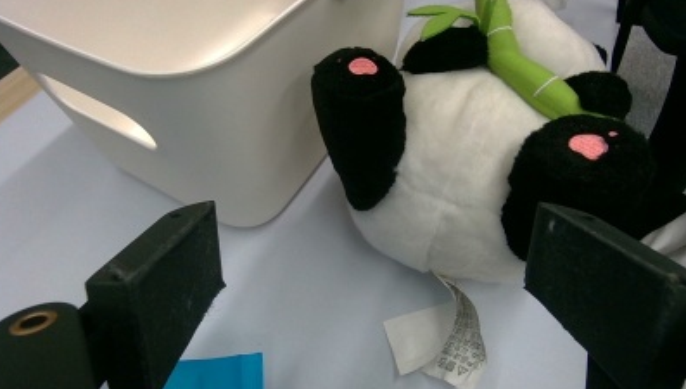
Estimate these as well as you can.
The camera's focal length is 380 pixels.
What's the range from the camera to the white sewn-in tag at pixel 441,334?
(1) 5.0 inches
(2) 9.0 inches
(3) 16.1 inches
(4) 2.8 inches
(2)

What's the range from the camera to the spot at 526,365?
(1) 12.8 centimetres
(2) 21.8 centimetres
(2)

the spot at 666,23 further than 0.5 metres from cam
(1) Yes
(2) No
(2)

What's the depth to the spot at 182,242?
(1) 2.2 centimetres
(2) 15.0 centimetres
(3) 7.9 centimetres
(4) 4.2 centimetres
(3)

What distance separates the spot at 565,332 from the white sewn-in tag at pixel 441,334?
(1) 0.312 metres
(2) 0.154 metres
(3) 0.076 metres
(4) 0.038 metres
(3)

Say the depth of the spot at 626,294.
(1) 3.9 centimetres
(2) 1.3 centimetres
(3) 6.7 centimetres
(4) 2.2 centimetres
(3)

